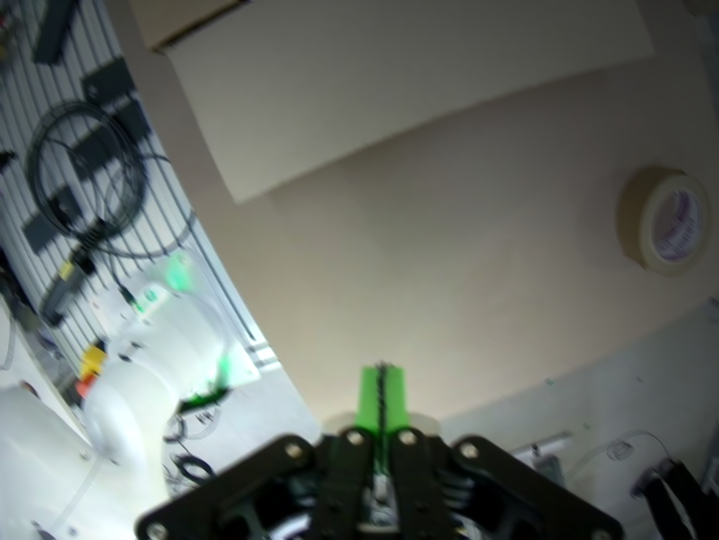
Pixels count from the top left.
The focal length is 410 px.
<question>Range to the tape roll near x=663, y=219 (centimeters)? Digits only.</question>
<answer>36.2</answer>
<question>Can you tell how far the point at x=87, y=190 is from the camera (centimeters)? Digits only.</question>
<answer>51.9</answer>
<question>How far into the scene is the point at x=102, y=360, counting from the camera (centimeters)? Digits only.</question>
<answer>59.4</answer>
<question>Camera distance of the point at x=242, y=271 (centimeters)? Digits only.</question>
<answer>40.4</answer>
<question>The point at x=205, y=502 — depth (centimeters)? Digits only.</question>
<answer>8.0</answer>
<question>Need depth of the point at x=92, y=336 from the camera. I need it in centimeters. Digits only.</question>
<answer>61.8</answer>
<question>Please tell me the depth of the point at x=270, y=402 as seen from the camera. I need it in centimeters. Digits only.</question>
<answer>156.2</answer>
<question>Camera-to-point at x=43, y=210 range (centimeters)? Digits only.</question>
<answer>50.6</answer>
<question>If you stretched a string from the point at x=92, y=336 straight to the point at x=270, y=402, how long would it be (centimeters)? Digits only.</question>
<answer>103.1</answer>
